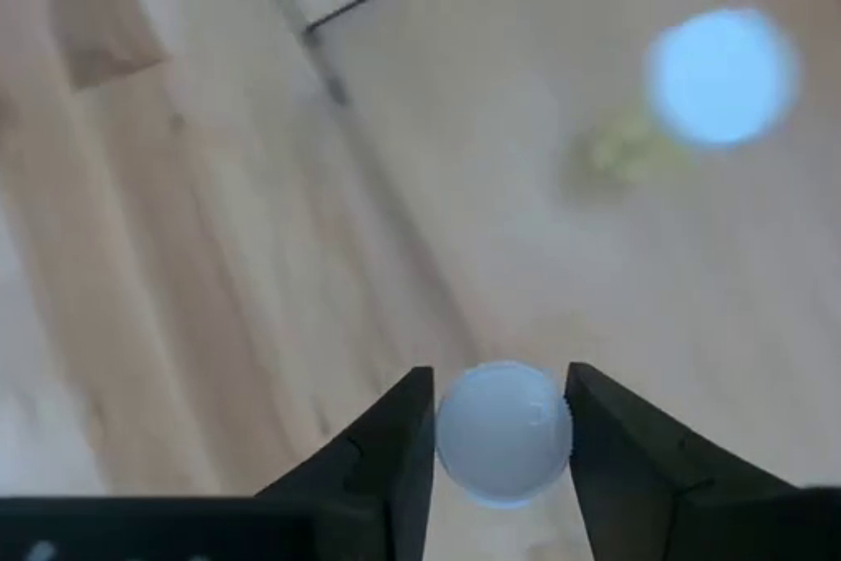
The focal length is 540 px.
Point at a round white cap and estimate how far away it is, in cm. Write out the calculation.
Location: (506, 428)
Opposite edges: (449, 475), (557, 388)
Size in pixels = sqrt((557 - 449)^2 + (475 - 388)^2) = 139 px
Real size ≈ 2.6 cm
Depth = focal length * real size / size in pixels = 540 * 2.6 / 139 = 10.1 cm
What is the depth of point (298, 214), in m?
0.212
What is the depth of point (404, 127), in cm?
16.7
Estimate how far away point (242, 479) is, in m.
0.215
